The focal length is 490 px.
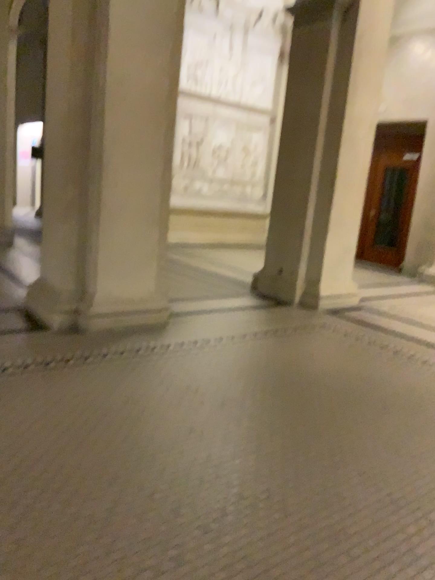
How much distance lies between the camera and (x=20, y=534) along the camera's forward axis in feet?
5.21

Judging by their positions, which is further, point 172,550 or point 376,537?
point 376,537

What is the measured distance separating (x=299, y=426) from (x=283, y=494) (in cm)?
64

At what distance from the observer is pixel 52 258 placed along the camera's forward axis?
374 cm

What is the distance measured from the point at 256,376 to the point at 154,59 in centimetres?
246

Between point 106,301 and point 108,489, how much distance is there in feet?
6.87

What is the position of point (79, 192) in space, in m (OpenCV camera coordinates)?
(-1.05, -0.69, 3.71)

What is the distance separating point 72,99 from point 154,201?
37.4 inches

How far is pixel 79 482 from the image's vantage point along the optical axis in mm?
1882

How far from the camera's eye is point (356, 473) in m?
2.14

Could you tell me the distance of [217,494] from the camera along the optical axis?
190 centimetres

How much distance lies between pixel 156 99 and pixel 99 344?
193cm

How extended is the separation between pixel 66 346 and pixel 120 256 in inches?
32.7

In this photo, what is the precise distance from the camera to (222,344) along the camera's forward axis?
3805 millimetres

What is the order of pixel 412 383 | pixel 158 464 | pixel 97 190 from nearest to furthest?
pixel 158 464, pixel 412 383, pixel 97 190

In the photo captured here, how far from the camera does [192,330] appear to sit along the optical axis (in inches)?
161

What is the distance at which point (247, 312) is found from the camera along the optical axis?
4832 millimetres

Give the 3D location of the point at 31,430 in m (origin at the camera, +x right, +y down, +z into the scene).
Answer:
(-0.85, 0.67, 2.23)

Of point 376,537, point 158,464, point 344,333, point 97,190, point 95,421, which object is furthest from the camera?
point 344,333

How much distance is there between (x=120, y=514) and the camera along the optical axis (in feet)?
5.66

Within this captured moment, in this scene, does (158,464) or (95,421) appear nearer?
(158,464)

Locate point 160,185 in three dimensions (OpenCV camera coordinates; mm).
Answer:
(-451, -791, 3938)

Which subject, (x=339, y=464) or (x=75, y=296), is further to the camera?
(x=75, y=296)
